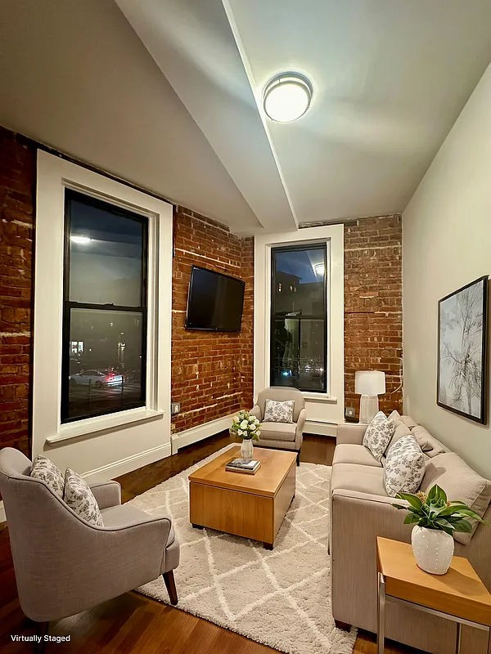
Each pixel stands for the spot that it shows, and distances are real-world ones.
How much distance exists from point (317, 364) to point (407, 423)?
2.10m

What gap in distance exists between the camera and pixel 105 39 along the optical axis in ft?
6.25

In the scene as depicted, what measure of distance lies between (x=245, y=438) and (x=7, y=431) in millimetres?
1994

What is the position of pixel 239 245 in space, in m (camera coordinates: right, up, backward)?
(-0.10, 1.39, -5.73)

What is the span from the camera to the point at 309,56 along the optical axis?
6.59 ft

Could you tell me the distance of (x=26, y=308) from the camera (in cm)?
292

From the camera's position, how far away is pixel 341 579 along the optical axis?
1.70 m

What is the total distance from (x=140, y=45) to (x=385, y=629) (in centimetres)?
338

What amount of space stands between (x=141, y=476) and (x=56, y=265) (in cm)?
234

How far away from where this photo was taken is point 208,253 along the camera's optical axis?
198 inches

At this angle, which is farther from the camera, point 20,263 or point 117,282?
point 117,282

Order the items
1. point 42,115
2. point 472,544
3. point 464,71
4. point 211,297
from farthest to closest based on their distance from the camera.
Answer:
1. point 211,297
2. point 42,115
3. point 464,71
4. point 472,544

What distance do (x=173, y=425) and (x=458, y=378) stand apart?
3.34 meters

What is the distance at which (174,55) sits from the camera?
6.34 ft

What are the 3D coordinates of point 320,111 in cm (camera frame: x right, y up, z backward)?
(56, 162, -251)

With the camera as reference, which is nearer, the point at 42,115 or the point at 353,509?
the point at 353,509

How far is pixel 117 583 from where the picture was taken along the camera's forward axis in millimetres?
1576

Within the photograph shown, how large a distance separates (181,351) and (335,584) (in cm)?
332

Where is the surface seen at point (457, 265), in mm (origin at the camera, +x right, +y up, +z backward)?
(1566, 456, -2471)

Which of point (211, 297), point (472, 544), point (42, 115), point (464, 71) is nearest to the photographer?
point (472, 544)

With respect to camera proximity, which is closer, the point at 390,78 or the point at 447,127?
the point at 390,78

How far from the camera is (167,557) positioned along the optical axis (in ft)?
5.82

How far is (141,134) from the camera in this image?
2.85 m
